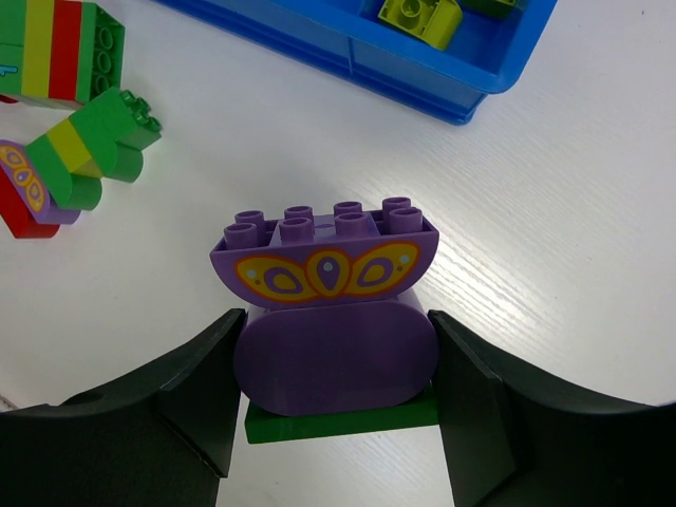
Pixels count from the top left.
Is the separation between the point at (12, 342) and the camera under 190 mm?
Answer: nope
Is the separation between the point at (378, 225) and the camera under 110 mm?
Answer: nope
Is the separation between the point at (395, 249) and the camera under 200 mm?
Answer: yep
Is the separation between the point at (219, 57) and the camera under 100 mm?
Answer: nope
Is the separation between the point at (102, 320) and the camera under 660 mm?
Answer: yep
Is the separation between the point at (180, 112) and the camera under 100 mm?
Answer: nope
